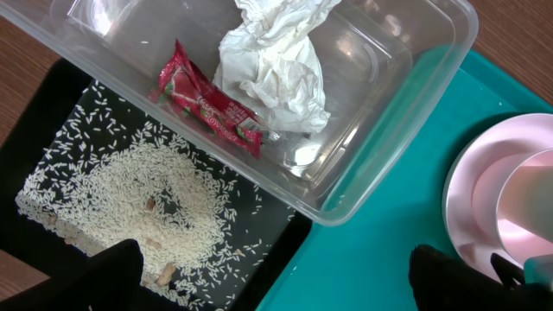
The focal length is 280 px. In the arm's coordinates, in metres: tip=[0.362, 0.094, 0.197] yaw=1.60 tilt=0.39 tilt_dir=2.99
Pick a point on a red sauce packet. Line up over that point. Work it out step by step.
Red sauce packet: pixel (185, 85)
Where the gripper would land: (265, 193)
Gap right in the image ≈ -0.073 m
Gap up in the image ≈ 0.086 m
Image right, in the arm's axes = (cos(yaw), sin(yaw)) = (cos(1.60), sin(1.60)) = (-0.029, 1.000)
Image up, in the arm's axes = (-sin(yaw), cos(yaw)) = (-1.000, -0.029)
Move = gap right * image right + gap up * image up = -0.073 * (-0.029, 1.000) + 0.086 * (-1.000, -0.029) = (-0.084, -0.075) m
New position = tip + move = (0.362, 0.094) + (-0.084, -0.075) = (0.278, 0.019) m
Distance to move = sqrt((-0.084)^2 + (-0.075)^2) = 0.113 m
Lined up before the move (within 0.02 m)? 0.113 >= 0.02, so no
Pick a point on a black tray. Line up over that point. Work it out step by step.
Black tray: pixel (33, 244)
Where the gripper would land: (265, 193)
Gap right in the image ≈ -0.235 m
Gap up in the image ≈ -0.075 m
Image right, in the arm's axes = (cos(yaw), sin(yaw)) = (cos(1.60), sin(1.60)) = (-0.029, 1.000)
Image up, in the arm's axes = (-sin(yaw), cos(yaw)) = (-1.000, -0.029)
Move = gap right * image right + gap up * image up = -0.235 * (-0.029, 1.000) + (-0.075) * (-1.000, -0.029) = (0.082, -0.233) m
New position = tip + move = (0.362, 0.094) + (0.082, -0.233) = (0.444, -0.139) m
Distance to move = sqrt(0.082^2 + (-0.233)^2) = 0.247 m
Lined up before the move (within 0.02 m)? 0.247 >= 0.02, so no
